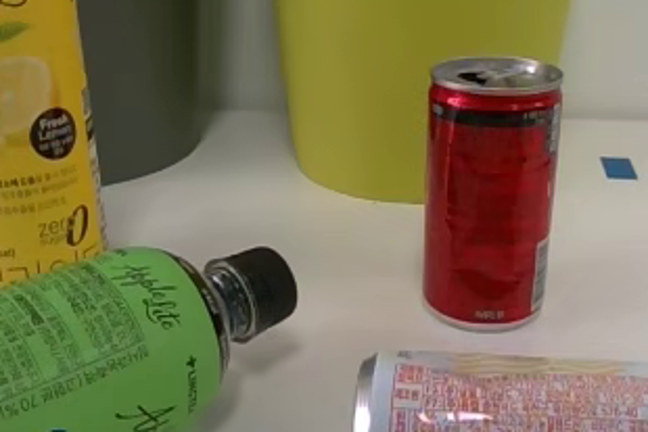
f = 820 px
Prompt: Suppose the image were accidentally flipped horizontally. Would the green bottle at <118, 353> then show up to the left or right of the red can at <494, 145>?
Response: Right

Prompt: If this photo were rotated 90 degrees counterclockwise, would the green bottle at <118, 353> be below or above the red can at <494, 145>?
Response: Below

